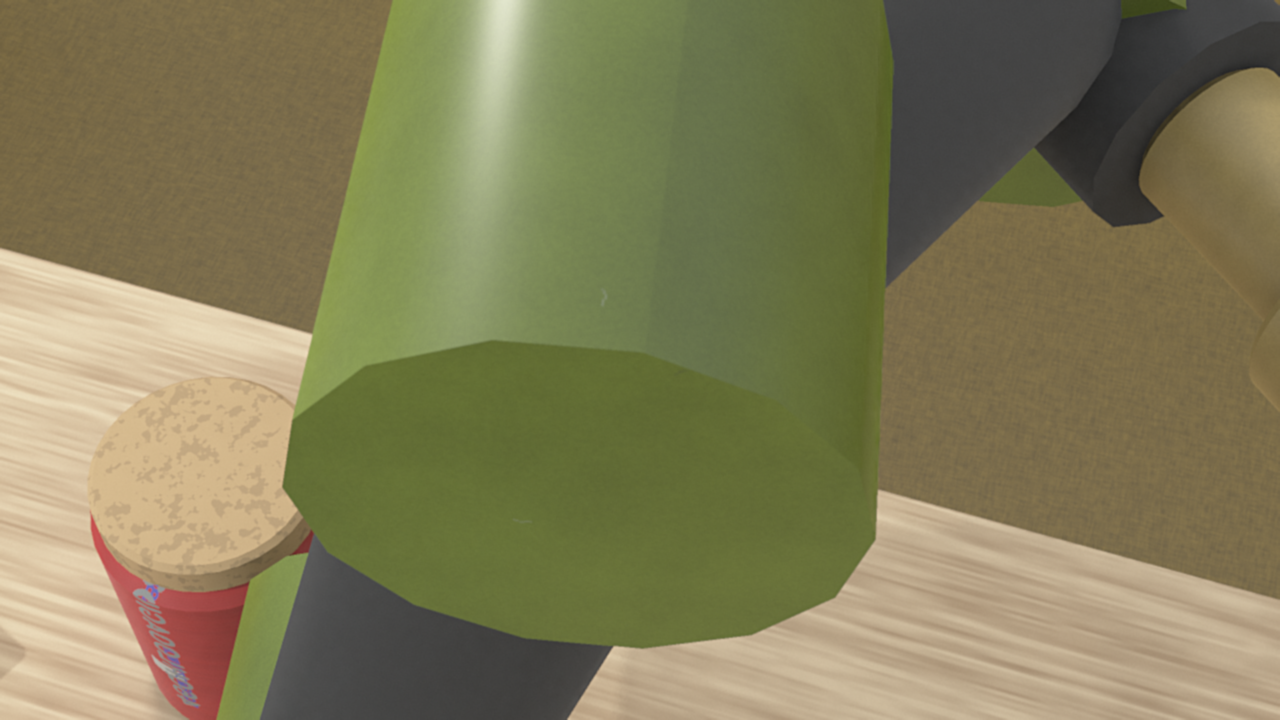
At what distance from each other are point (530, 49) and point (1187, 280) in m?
1.68

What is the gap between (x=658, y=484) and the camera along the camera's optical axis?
290mm

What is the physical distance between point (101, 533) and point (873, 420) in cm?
35.2

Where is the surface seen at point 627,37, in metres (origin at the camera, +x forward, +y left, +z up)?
(0.295, 0.002, 0.049)

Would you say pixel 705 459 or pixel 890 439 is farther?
pixel 890 439

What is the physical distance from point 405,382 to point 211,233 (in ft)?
5.51

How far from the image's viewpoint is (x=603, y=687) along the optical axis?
687mm

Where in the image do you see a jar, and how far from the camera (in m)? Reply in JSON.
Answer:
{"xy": [193, 523], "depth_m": 0.587}

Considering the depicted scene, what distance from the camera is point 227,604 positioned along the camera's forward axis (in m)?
0.59

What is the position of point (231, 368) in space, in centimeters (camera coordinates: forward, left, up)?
(76.2, 16.0, -0.3)

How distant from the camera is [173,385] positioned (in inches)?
24.23

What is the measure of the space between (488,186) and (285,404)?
0.34 metres

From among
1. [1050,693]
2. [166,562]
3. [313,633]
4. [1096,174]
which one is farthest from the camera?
[1050,693]

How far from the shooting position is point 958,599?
708 millimetres

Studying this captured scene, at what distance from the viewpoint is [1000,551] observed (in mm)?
719

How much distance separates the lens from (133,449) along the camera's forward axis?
23.70 inches

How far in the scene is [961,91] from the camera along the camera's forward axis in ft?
1.25

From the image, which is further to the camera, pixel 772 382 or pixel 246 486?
pixel 246 486
